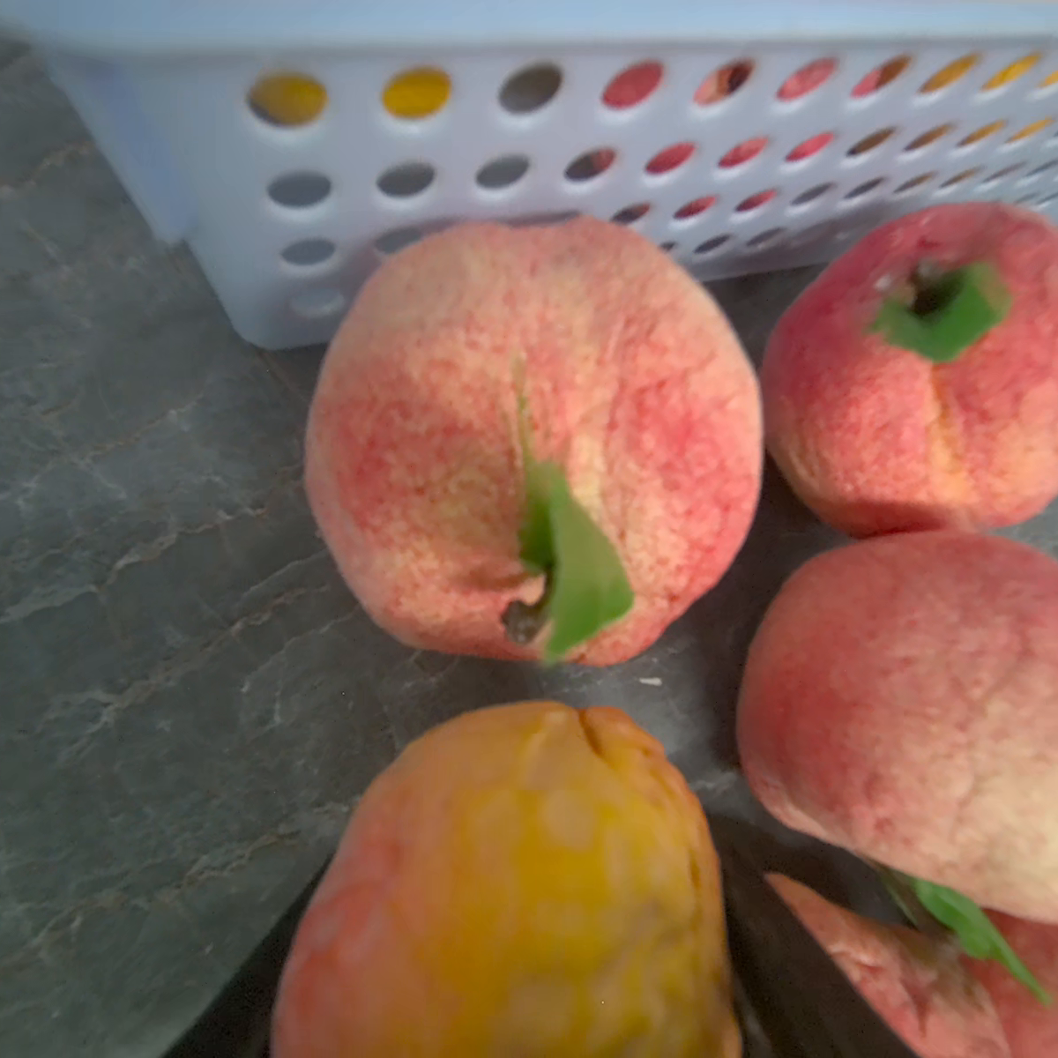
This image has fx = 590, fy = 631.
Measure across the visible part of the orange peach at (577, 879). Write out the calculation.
True size ≈ 4.9 cm
Edges: (324, 879), (720, 879)
Apparent size = 720 − 324 = 396 px
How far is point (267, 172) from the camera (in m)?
0.074
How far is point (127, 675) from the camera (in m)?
0.114
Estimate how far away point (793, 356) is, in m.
0.126
